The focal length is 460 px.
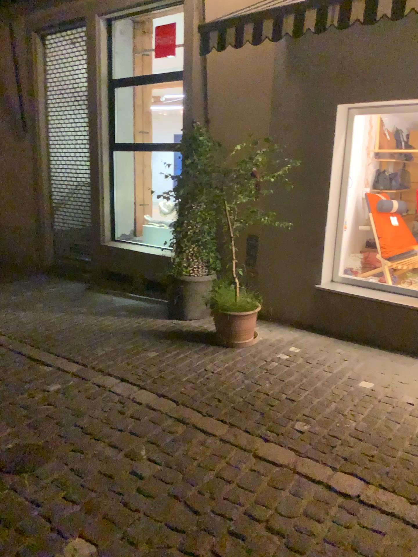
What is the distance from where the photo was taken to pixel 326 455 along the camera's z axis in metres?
2.75

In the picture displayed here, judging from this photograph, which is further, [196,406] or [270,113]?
[270,113]

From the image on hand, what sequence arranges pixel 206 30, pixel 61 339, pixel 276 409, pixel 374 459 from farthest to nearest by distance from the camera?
pixel 61 339 > pixel 206 30 > pixel 276 409 > pixel 374 459

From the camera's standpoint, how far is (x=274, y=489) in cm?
246

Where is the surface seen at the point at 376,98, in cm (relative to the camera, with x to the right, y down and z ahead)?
(149, -155, 411)

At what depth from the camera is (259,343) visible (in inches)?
175

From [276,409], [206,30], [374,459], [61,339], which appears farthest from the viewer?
[61,339]

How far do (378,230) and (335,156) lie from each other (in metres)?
0.92

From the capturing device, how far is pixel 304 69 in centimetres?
453

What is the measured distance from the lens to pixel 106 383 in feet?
12.1

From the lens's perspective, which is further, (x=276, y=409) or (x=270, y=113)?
(x=270, y=113)

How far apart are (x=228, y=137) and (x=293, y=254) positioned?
142 centimetres

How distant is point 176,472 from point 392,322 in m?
2.56

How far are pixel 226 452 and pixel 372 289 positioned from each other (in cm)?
246

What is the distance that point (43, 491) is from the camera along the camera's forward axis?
2383mm

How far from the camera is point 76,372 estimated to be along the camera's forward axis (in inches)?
153

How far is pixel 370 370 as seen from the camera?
380cm

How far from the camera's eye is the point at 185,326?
15.8 ft

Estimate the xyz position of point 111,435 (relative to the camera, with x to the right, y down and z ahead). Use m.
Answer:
(-0.62, 1.04, 2.94)

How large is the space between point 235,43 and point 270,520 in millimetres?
3230

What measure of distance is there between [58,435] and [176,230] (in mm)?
2235

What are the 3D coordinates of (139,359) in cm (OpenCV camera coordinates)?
(-62, 78, 415)

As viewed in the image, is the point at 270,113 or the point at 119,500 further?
the point at 270,113
